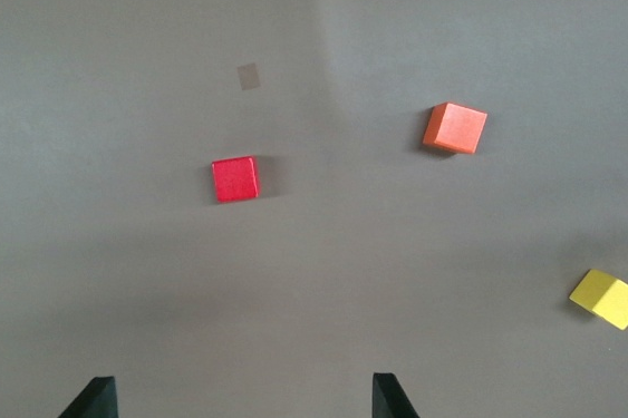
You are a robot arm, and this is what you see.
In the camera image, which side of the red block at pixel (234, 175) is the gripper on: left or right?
right
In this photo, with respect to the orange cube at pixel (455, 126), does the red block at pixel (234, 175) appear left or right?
left
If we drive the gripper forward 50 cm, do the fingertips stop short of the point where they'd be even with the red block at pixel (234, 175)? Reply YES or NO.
NO
